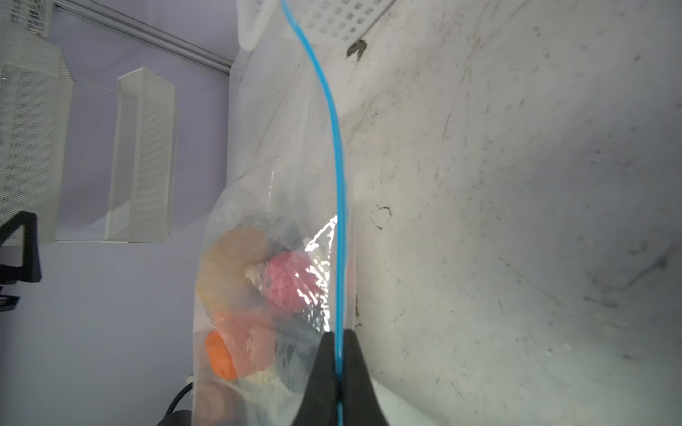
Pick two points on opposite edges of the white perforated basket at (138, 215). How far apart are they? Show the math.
True size ≈ 31.8 cm
Edge pixels: (136, 242), (151, 72)
Apparent size = sqrt((151 - 136)^2 + (242 - 72)^2) = 171 px
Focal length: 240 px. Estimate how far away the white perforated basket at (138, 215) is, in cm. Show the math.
Depth = focal length * true size / apparent size = 240 * 31.8 / 171 = 44.6 cm
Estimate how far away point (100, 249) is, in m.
0.528
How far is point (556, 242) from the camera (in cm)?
11.9
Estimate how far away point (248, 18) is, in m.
0.219
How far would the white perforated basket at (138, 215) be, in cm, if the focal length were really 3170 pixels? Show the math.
Depth = focal length * true size / apparent size = 3170 * 31.8 / 171 = 589.5 cm
